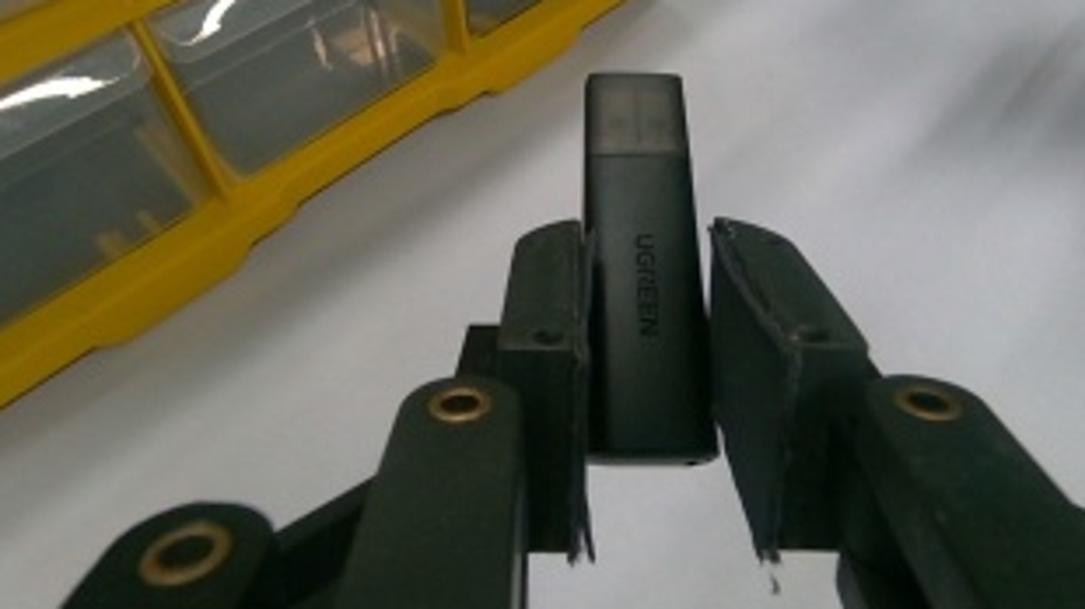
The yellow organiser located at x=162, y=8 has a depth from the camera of 22.4 centimetres.
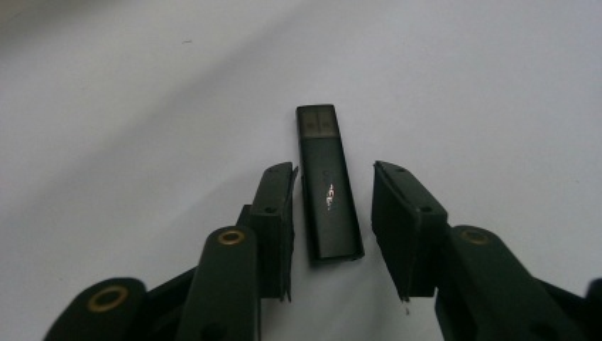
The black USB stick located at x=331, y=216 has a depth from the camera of 10.6 centimetres.
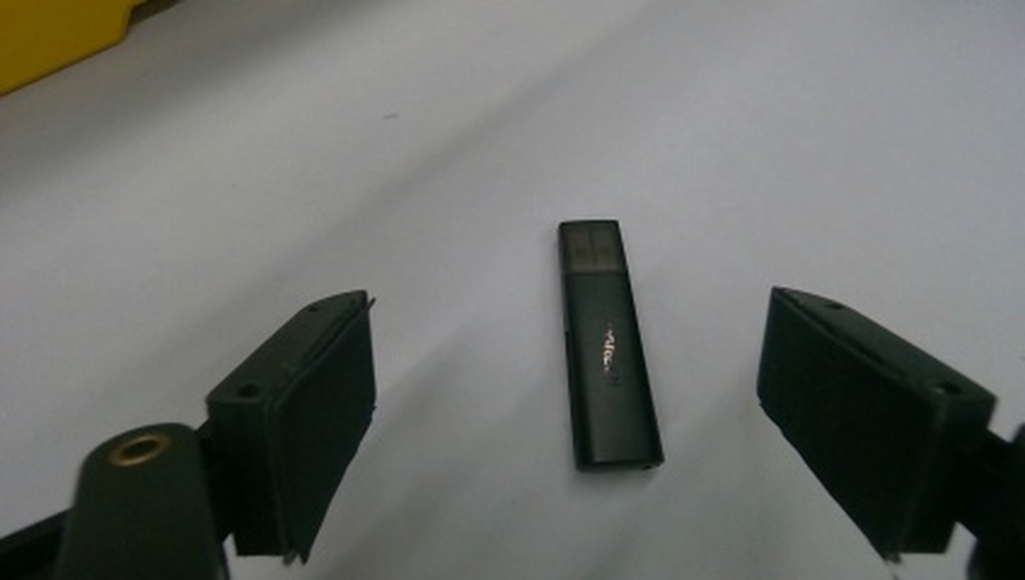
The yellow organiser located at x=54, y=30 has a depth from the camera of 15.5 centimetres.
